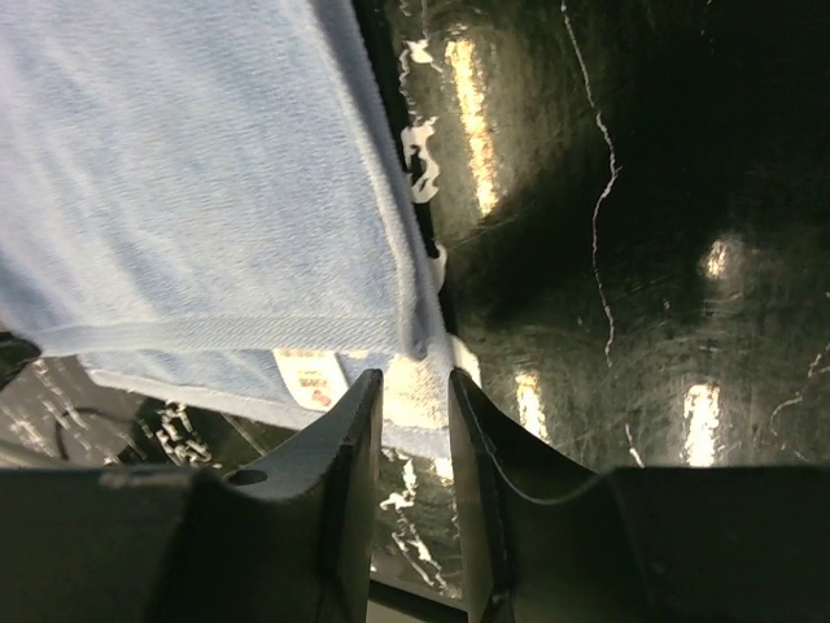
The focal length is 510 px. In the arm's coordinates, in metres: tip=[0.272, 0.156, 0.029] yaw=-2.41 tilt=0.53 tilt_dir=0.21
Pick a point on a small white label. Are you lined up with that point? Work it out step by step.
Small white label: pixel (313, 373)
Going straight down, the gripper lands at: (441, 346)
Gap right in the image: about -0.055 m
Gap up in the image: about -0.031 m
Image right, in the arm's axes = (cos(yaw), sin(yaw)) = (cos(-2.41), sin(-2.41)) = (-0.744, -0.668)
Image up, in the arm's axes = (-sin(yaw), cos(yaw)) = (0.668, -0.744)
Move = gap right * image right + gap up * image up = -0.055 * (-0.744, -0.668) + (-0.031) * (0.668, -0.744) = (0.020, 0.060) m
Goal = tip + move = (0.272, 0.156) + (0.020, 0.060) = (0.292, 0.216) m
Distance to move = sqrt(0.020^2 + 0.060^2) = 0.063 m
Lined up (within 0.02 m)? 0.063 >= 0.02, so no
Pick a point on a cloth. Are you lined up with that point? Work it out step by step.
Cloth: pixel (209, 214)
Going straight down, the gripper lands at: (441, 346)
Gap right in the image: about -0.089 m
Gap up in the image: about 0.029 m
Image right, in the arm's axes = (cos(yaw), sin(yaw)) = (cos(-2.41), sin(-2.41)) = (-0.744, -0.668)
Image up, in the arm's axes = (-sin(yaw), cos(yaw)) = (0.668, -0.744)
Move = gap right * image right + gap up * image up = -0.089 * (-0.744, -0.668) + 0.029 * (0.668, -0.744) = (0.086, 0.038) m
Goal = tip + move = (0.272, 0.156) + (0.086, 0.038) = (0.358, 0.194) m
Distance to move = sqrt(0.086^2 + 0.038^2) = 0.094 m
Lined up (within 0.02 m)? 0.094 >= 0.02, so no
